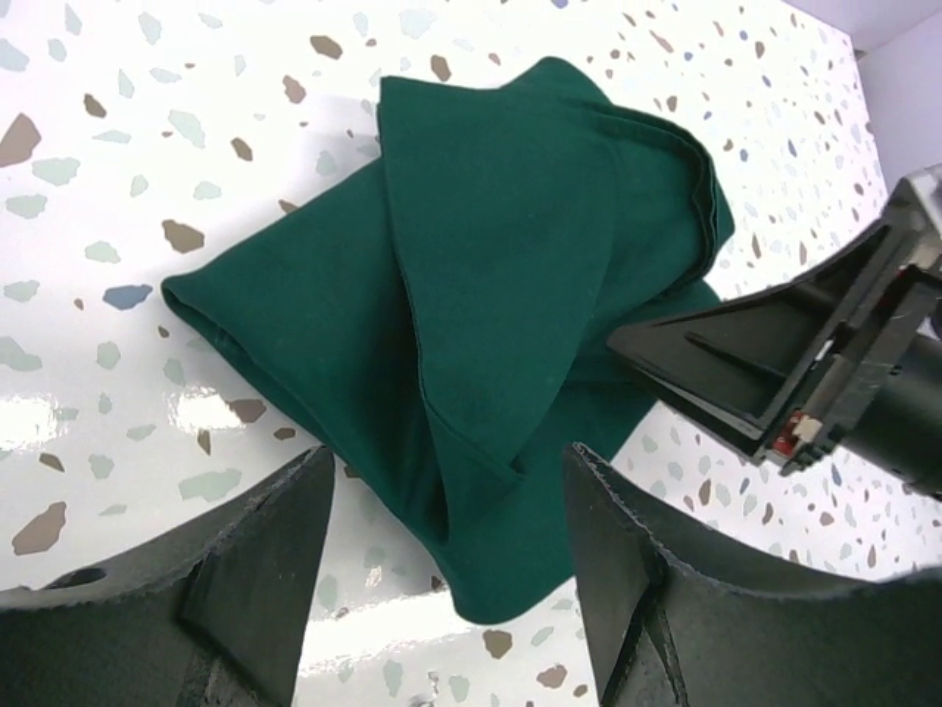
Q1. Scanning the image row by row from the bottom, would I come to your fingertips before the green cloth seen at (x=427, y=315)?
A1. yes

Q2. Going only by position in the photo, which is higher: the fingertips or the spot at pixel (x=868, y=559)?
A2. the fingertips

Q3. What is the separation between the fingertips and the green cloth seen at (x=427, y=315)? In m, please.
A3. 0.094 m

